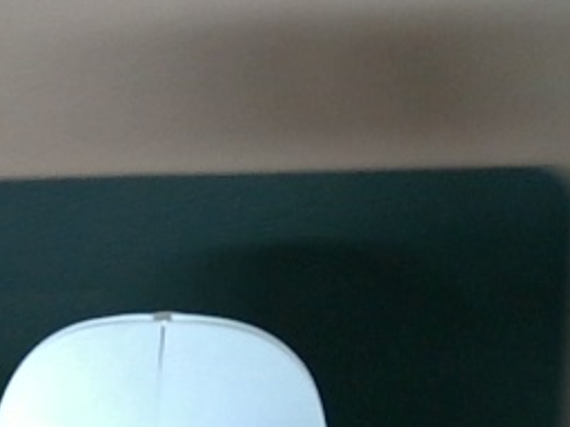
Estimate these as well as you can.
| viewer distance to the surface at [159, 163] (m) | 0.21 |
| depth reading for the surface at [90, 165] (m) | 0.21 |
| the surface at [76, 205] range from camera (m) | 0.22 |
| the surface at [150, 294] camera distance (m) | 0.22 |
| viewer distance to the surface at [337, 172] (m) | 0.21 |
